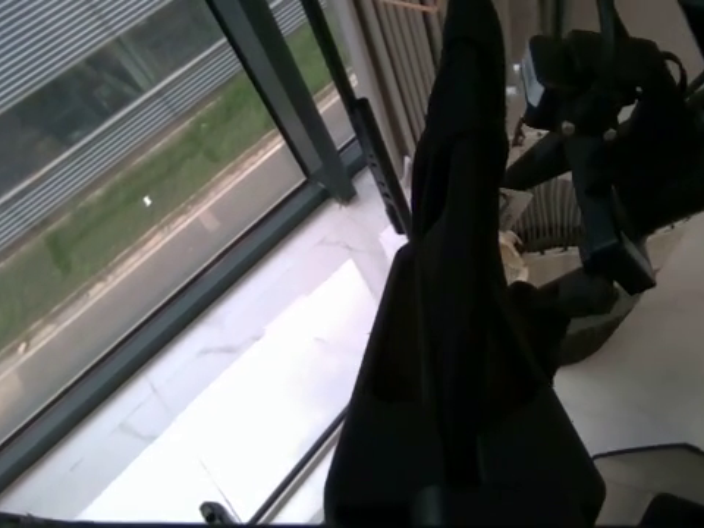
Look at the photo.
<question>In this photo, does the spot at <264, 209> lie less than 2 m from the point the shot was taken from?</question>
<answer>Yes.</answer>
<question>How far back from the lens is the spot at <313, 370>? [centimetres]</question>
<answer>125.9 cm.</answer>
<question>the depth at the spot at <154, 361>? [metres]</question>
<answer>1.403 m.</answer>
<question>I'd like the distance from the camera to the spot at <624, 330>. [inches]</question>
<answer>43.5 in.</answer>
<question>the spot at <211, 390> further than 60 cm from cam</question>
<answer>Yes.</answer>
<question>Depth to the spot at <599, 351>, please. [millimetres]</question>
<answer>1094 mm.</answer>
